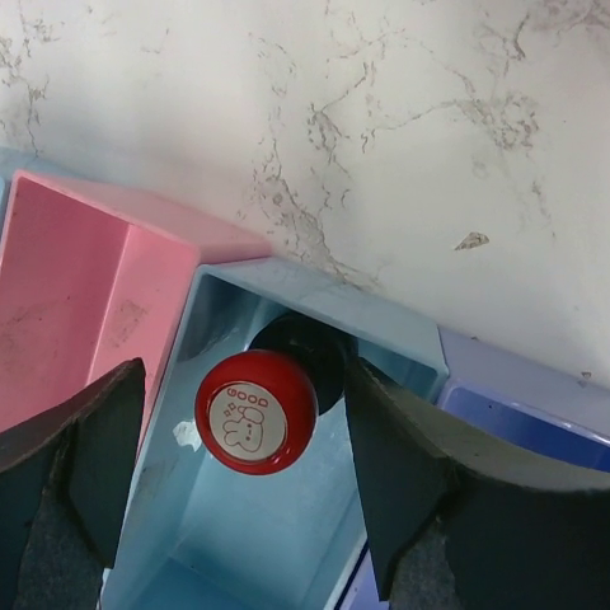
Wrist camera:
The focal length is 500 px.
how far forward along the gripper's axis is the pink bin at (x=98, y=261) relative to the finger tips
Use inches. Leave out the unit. 3
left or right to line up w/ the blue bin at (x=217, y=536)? left
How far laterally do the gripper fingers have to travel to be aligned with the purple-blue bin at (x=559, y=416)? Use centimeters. 8 right
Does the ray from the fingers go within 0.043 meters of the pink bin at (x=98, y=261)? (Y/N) N
